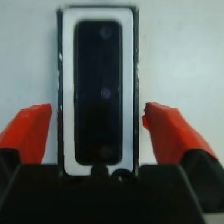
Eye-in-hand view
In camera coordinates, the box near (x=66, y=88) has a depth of 108 mm.
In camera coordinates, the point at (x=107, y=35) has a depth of 111 mm.
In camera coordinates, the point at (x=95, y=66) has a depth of 110 mm.
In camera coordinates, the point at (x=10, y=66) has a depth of 124 mm.
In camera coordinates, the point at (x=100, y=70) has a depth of 110 mm.
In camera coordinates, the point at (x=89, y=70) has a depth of 109 mm.
